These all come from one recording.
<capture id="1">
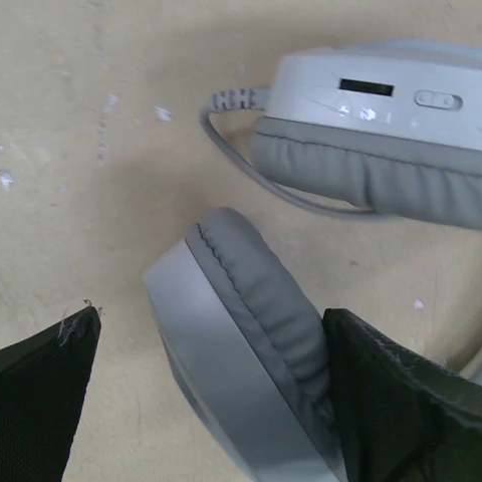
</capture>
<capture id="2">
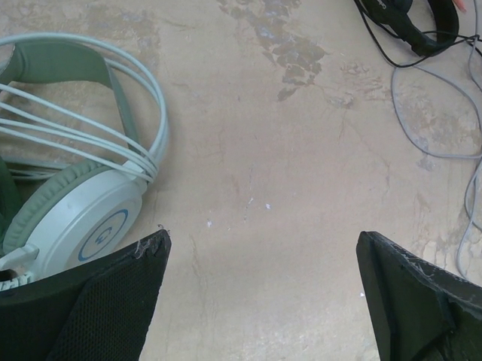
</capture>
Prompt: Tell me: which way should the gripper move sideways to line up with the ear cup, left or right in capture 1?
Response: Right.

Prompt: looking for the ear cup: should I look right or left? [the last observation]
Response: Left.

